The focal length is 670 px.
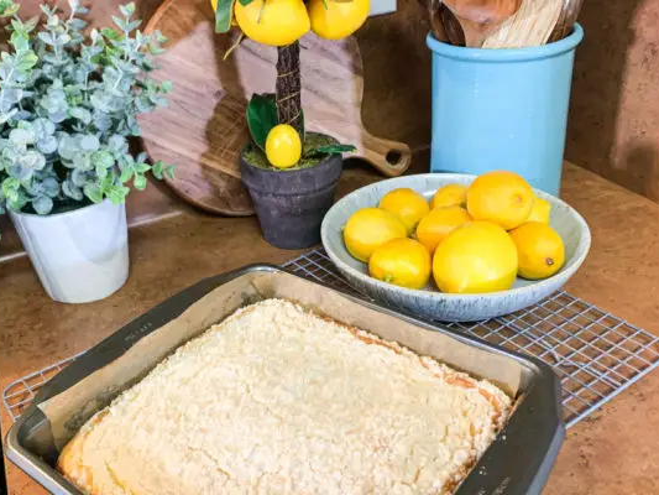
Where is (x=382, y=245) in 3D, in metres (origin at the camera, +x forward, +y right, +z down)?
(0.74, 0.06, 0.00)

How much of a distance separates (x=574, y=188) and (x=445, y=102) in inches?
11.0

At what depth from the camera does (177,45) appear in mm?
856

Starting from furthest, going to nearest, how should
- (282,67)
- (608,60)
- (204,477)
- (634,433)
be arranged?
(608,60) > (282,67) > (634,433) > (204,477)

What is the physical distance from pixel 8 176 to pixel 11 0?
23 cm

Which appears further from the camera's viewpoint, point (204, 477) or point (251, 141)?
point (251, 141)

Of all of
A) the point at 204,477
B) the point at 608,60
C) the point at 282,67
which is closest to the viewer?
the point at 204,477

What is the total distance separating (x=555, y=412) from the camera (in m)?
0.52

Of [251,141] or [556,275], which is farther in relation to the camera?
[251,141]

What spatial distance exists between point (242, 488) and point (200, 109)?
55 cm

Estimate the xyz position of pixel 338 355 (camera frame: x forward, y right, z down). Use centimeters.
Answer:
(63, 1, 10)

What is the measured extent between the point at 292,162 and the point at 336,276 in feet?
0.49

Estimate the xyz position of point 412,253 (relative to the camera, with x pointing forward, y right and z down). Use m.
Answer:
(0.72, 0.09, 0.01)

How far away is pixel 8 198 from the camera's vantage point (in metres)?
0.68

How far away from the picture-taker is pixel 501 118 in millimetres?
854

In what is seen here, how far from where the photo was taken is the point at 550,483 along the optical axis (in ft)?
1.87

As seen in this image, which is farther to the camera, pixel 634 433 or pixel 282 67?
pixel 282 67

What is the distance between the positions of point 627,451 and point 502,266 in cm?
20

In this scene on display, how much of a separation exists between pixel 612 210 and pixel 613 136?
0.12 metres

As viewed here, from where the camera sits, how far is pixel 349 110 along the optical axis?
1008 mm

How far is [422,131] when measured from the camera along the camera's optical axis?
1156 mm

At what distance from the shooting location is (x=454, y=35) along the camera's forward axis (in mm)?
846

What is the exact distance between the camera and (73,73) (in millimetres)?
708
